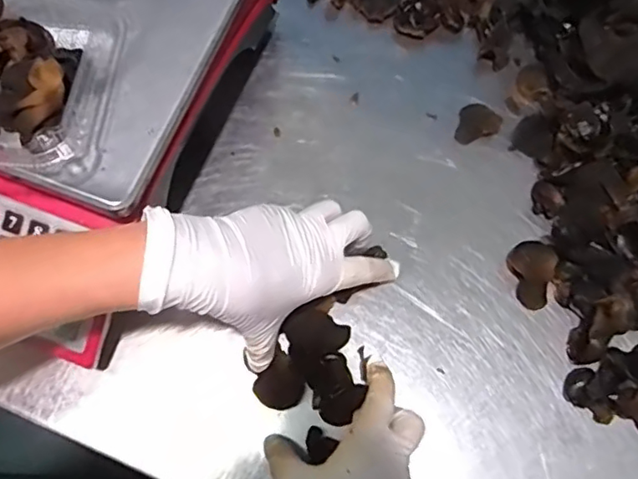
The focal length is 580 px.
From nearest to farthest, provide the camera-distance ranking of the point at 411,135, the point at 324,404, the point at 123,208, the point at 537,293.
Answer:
1. the point at 123,208
2. the point at 324,404
3. the point at 537,293
4. the point at 411,135

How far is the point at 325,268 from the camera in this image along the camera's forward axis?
1.187 ft

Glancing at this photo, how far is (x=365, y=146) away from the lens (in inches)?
18.62

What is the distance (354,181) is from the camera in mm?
461

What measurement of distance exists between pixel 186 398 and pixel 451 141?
0.432 m

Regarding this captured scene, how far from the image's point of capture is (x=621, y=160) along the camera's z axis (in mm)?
459

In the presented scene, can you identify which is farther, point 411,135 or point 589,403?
point 411,135

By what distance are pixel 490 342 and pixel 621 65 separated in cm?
22.8

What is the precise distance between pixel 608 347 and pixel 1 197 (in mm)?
419

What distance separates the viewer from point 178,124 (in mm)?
363

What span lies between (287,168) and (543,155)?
205 mm

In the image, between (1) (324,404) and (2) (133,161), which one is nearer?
(2) (133,161)

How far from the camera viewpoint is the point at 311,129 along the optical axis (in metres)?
0.476

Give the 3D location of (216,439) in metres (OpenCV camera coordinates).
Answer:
(-0.119, 0.230, 0.661)

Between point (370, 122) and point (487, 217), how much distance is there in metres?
0.122

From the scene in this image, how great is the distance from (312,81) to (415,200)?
13.8 centimetres

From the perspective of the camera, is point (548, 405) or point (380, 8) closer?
point (548, 405)

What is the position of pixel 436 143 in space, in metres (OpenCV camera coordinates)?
(0.097, -0.079, 0.477)

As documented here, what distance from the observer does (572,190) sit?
447mm

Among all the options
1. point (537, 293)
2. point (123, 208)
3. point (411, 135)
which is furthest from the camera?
point (411, 135)

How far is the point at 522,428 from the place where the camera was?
399mm

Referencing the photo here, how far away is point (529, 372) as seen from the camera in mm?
413

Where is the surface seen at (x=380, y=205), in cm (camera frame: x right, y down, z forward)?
(4.9, -2.7, 45.6)
